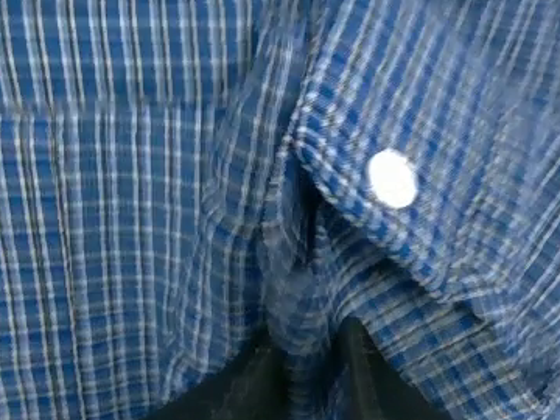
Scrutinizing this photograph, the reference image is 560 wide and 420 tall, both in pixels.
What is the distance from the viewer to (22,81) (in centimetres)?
15.7

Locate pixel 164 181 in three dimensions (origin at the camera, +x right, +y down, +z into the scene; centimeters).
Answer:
(-3.0, -0.7, 16.5)

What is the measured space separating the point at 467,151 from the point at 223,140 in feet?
0.203

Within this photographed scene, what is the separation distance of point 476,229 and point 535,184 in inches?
0.89

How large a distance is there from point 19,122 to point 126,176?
0.092 feet

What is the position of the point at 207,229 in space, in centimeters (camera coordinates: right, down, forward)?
(-1.8, 0.5, 15.9)

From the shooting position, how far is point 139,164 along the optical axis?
0.163 metres

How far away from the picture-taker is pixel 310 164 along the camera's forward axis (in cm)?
13.3

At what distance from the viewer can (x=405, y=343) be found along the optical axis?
0.151 metres

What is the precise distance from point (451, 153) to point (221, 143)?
0.058 m

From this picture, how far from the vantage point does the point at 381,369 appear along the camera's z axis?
0.338 feet

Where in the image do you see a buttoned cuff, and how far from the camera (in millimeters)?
(391,181), 141 millimeters

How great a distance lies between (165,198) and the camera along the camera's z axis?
16.5 centimetres

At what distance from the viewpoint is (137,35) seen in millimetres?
161

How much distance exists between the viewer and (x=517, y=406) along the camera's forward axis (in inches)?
5.72
